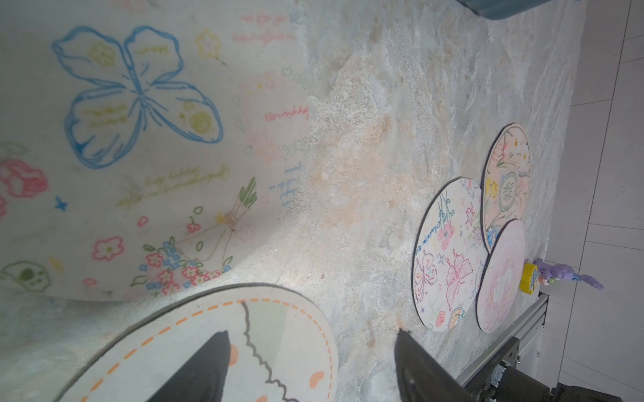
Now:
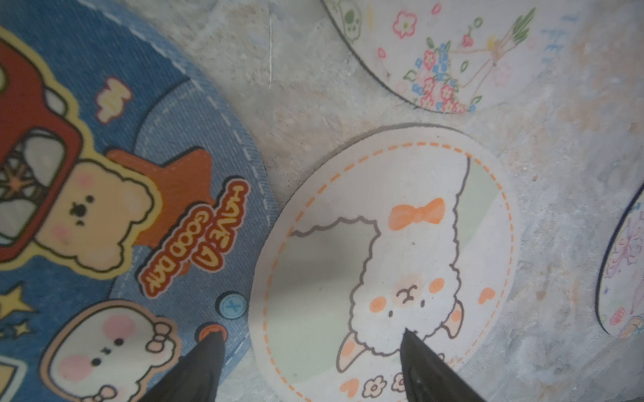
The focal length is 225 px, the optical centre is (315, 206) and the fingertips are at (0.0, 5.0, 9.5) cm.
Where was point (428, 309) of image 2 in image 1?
out of view
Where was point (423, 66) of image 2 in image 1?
[150, 267]
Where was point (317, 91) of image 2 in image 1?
[20, 344]
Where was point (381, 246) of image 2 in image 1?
out of view
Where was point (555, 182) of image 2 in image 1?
[344, 268]
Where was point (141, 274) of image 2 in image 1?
out of view
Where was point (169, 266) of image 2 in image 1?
out of view
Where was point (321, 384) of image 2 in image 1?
out of view
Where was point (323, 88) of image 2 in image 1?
[27, 338]
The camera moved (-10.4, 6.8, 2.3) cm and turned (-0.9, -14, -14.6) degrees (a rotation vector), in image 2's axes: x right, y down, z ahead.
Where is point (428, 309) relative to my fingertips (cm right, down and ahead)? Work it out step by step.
Match in image 1: out of view, so can't triangulate
Depth ≈ 14.4 cm
Right of the camera ≈ 7.2 cm
Down from the camera ≈ 6.2 cm
From the fingertips = (right, down, depth) - fingertips = (7.2, 6.2, 14.4) - (0.0, 5.0, 9.5) = (7.2, 1.2, 4.9) cm
Between the fingers? no
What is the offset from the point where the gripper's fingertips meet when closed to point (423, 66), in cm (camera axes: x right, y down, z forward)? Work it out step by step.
Match in image 1: (150, 267)
Lens distortion: small
With the camera's turn undone = (150, 267) rotated by (0.9, 14, 14.6) degrees = (215, 224)
Parallax in x = 215 - 423 = -208 px
Pixels from centre = 215 - 315 = -100 px
Depth = (focal length × move right - pixels from centre × move ahead) / parallax = (225 × (-10.4) - (-100) × 2.3) / (-208) = (-2340 - (-230)) / (-208) = -2110 / (-208) = 10.1 cm
Right of the camera ≈ 4.8 cm
Down from the camera ≈ -5.9 cm
From the fingertips = (right, down, depth) - fingertips = (4.8, -5.9, 10.1) - (0.0, 5.0, 9.5) = (4.8, -10.9, 0.6) cm
Between the fingers? no
